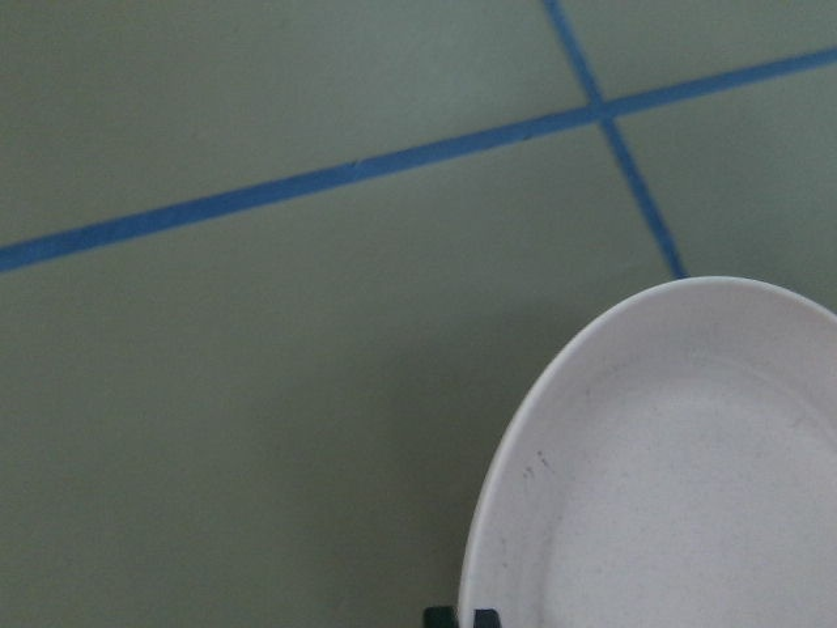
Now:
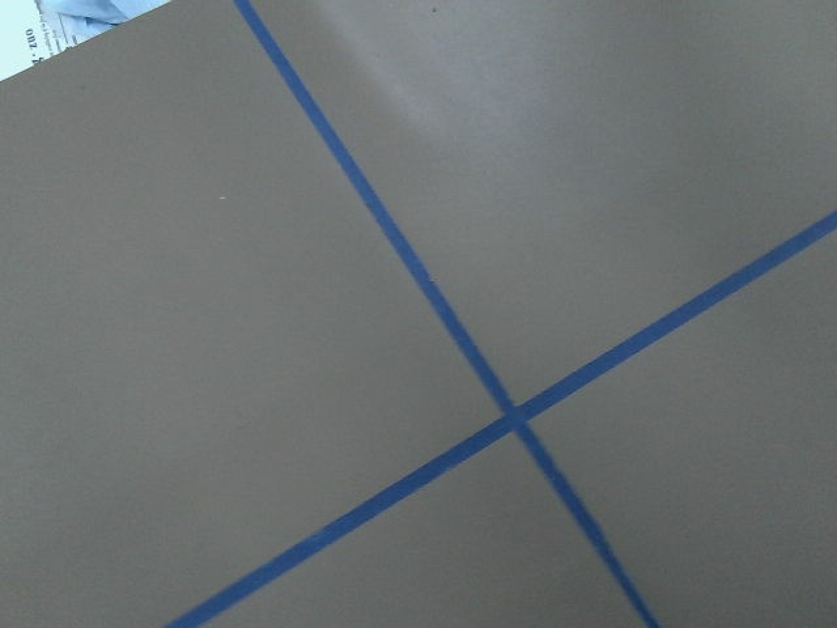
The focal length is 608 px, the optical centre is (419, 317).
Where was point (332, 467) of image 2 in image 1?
[385, 107]
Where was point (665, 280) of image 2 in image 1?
[753, 39]
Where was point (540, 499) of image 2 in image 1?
[616, 199]
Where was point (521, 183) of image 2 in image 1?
out of view
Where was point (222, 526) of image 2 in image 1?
[235, 133]
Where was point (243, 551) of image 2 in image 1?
[259, 166]
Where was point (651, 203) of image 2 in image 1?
out of view
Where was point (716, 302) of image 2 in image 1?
[797, 74]
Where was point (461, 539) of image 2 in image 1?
[526, 217]
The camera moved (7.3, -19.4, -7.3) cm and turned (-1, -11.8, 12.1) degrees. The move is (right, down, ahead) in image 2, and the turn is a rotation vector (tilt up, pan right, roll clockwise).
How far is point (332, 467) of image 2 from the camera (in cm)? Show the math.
Match in image 1: (385, 107)
Lens distortion: small
Corrected for the turn = (385, 107) rotated by (1, 11.8, -12.1) degrees = (465, 93)
Shift in y = 93 - 467 = -374 px
Pixels from centre = 93 - 317 = -224 px
Depth = (focal length * move down - pixels from centre * move ahead) / shift = (608 * (-19.4) - (-224) * (-7.3)) / (-374) = (-11795.2 - 1635.2) / (-374) = -13430.4 / (-374) = 35.9 cm
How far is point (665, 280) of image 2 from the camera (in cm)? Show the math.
Match in image 1: (753, 39)
Lens distortion: small
Corrected for the turn = (753, 39) rotated by (1, 11.8, -12.1) degrees = (861, -103)
Shift in y = -103 - 280 = -383 px
Pixels from centre = -103 - 317 = -420 px
Depth = (focal length * move down - pixels from centre * move ahead) / shift = (608 * (-19.4) - (-420) * (-7.3)) / (-383) = (-11795.2 - 3066) / (-383) = -14861.2 / (-383) = 38.8 cm
